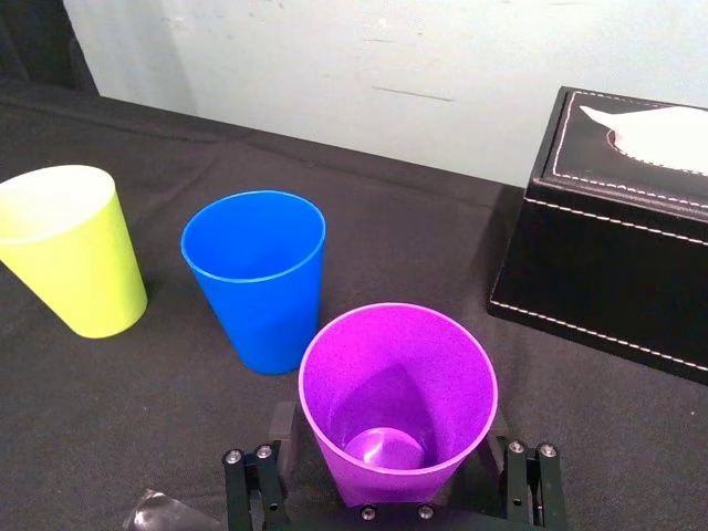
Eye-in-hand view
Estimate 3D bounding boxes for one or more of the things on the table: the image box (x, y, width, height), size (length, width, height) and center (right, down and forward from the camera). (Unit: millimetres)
- blue plastic cup: [181, 190, 145, 184], [63, 61, 82], [-44, 14, 222] mm

